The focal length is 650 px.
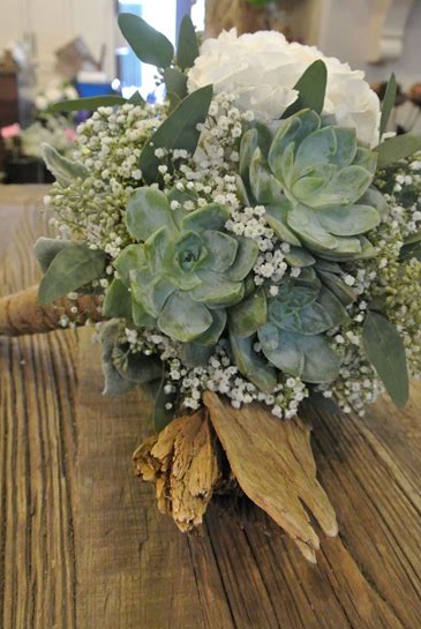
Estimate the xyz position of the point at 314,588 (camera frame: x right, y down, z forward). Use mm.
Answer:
(74, 195, 464)

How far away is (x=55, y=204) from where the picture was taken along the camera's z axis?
1.93ft

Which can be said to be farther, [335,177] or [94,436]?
[94,436]

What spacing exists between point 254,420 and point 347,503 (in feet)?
0.37

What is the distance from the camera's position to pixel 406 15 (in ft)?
7.06

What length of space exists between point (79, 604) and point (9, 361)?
425mm

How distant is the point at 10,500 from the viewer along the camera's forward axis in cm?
55

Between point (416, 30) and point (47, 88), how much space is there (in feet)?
12.6

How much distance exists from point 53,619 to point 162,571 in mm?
82

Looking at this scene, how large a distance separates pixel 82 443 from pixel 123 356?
0.34ft

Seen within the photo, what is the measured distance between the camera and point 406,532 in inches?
20.6

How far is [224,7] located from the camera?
2.47 m

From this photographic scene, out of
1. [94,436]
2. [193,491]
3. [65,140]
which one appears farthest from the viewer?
[65,140]

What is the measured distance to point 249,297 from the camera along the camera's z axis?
510 millimetres

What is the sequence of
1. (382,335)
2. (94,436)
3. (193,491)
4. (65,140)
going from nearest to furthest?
(193,491), (382,335), (94,436), (65,140)

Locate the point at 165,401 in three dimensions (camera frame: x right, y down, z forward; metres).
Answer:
(-0.04, 0.08, 0.59)

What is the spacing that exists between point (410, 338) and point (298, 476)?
172mm

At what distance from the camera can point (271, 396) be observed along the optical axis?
54 cm

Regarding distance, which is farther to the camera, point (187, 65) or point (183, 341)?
point (187, 65)

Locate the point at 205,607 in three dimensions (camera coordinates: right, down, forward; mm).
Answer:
(-3, 200, 445)

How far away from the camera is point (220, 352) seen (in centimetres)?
55

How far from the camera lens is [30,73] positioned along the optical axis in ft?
17.8

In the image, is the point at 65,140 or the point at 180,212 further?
the point at 65,140
